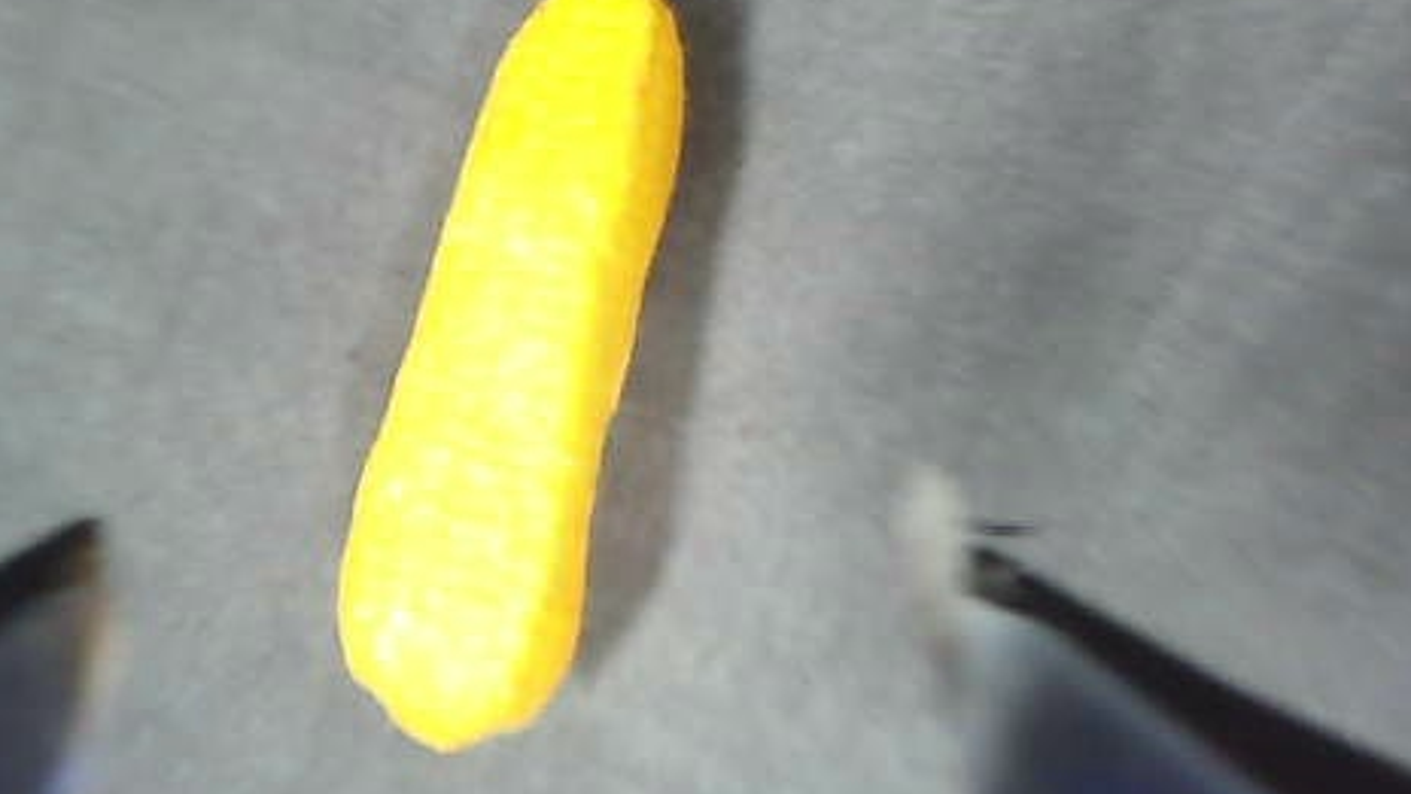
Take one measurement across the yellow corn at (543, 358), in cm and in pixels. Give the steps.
Real size ≈ 3.6 cm
Edge pixels: (415, 332), (620, 375)
Size in the image = √((620 − 415)² + (375 − 332)²) = 209 px
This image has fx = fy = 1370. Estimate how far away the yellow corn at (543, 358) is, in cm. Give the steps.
Distance = focal length × real size ÷ size in the image = 1370 × 3.6 ÷ 209 = 23.6 cm
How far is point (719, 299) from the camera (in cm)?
25.2
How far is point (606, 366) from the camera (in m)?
0.23
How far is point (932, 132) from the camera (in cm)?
24.4
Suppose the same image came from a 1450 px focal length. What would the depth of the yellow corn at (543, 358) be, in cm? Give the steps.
Distance = focal length × real size ÷ size in the image = 1450 × 3.6 ÷ 209 = 25.0 cm
